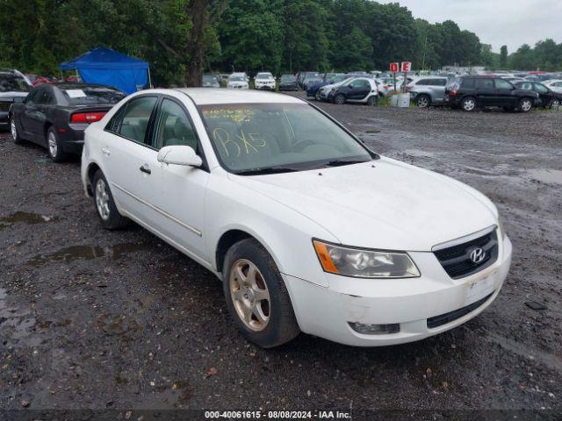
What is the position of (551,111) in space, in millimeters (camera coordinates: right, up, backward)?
(13071, 4767, -22406)

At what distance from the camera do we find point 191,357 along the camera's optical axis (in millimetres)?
3031

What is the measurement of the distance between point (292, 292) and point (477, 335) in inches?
58.5

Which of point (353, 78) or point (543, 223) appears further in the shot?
point (353, 78)

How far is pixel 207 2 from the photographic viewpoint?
16531 mm

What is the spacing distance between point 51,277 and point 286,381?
8.34 feet

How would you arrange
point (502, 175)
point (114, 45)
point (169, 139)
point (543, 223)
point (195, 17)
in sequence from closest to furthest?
point (169, 139) < point (543, 223) < point (502, 175) < point (195, 17) < point (114, 45)

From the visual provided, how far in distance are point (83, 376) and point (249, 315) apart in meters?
1.08

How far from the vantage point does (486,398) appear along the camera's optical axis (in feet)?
8.69

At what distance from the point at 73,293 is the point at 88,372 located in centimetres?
118

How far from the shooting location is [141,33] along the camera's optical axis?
18922 mm

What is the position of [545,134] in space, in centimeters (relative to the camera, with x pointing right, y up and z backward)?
(808, 232, -1416)

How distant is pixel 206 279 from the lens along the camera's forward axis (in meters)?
4.12

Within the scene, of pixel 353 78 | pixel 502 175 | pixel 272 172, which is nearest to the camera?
pixel 272 172

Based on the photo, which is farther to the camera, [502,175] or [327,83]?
[327,83]

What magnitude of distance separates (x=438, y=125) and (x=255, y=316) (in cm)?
1481

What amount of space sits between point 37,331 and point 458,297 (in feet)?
9.40

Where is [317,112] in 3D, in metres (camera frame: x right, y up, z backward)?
(0.35, 0.94, -4.46)

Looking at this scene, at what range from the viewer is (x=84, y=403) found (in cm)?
262

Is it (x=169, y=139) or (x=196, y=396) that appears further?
(x=169, y=139)

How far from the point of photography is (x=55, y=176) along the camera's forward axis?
7.82m

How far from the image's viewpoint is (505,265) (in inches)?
118

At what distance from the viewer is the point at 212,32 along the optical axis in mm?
24344
